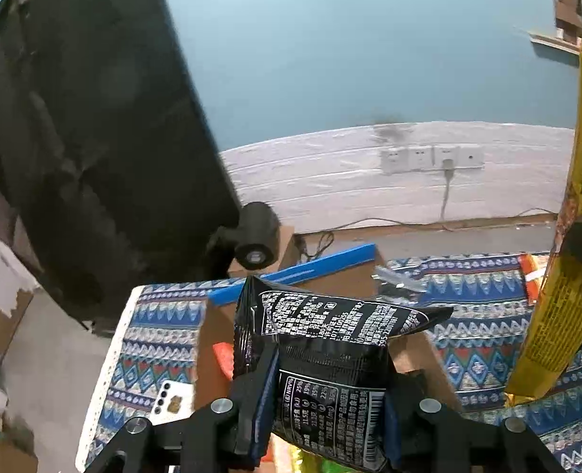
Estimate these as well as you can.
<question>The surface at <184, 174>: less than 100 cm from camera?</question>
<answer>yes</answer>
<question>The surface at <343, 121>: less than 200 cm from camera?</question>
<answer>yes</answer>
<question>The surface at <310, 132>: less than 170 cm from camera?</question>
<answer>yes</answer>
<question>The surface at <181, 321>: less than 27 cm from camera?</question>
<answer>no</answer>
